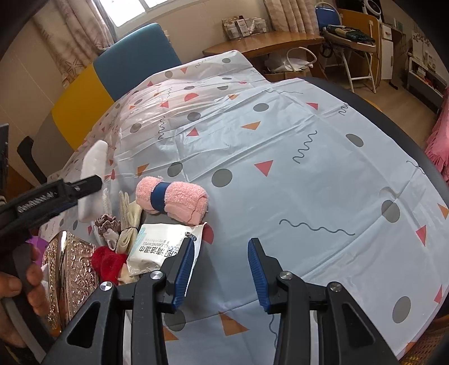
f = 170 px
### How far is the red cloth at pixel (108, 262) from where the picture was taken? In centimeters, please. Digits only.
20.2

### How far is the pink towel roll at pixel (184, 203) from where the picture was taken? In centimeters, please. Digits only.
20.4

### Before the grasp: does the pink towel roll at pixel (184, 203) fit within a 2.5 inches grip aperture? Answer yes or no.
yes

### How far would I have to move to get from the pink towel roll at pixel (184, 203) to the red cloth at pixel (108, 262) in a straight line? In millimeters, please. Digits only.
152

